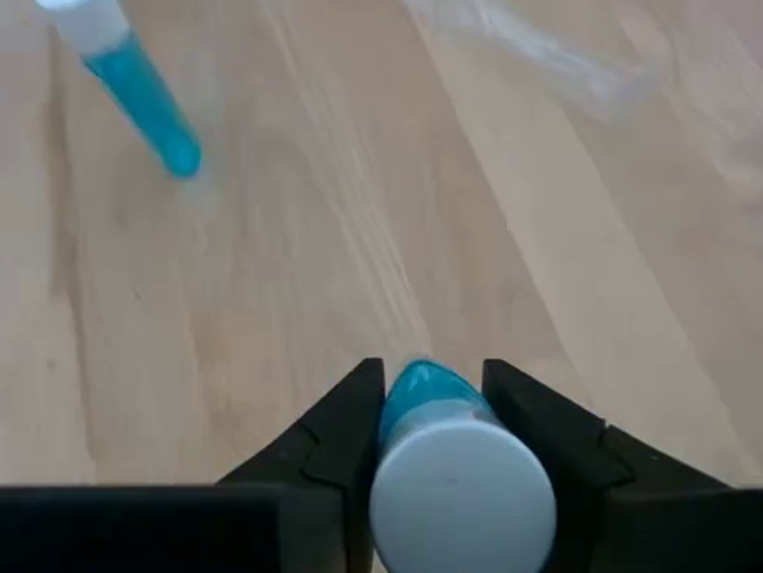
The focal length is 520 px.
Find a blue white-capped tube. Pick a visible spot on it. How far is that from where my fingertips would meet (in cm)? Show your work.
Where the fingertips would meet: at (431, 380), depth ≈ 10.9 cm
Blue white-capped tube: at (128, 85), depth ≈ 19.1 cm
Ahead = object depth − fingertip depth = 19.1 − 10.9 = 8.2 cm
Right of the fingertips ≈ -10.4 cm
Down from the fingertips ≈ -9.5 cm
Straight-line distance = √(ahead² + right² + down²) = √(8.2² + (-10.4)² + (-9.5)²) = 16.3 cm
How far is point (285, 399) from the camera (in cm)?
19.8
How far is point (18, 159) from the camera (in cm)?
25.3
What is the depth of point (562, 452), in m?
0.067
